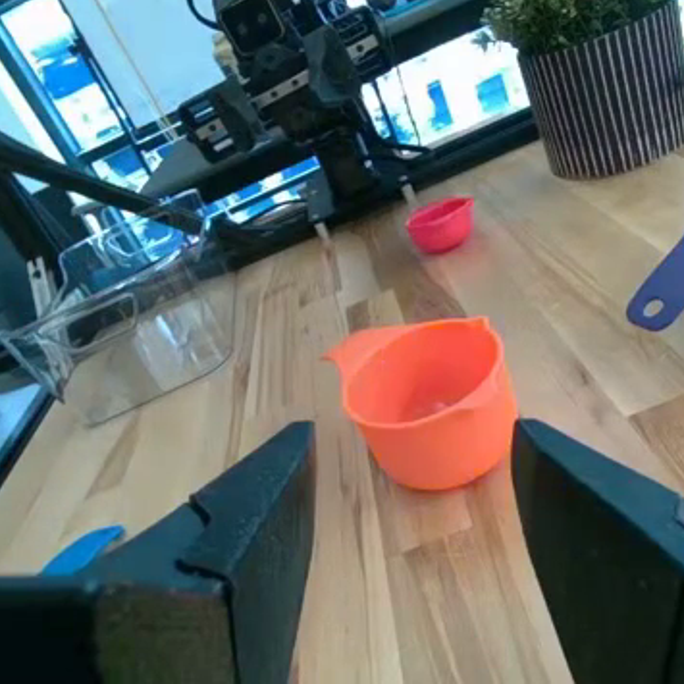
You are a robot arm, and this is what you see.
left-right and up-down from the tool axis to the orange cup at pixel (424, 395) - 0.02 m to the right, then 0.10 m down.
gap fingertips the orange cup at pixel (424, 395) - 0.25 m.
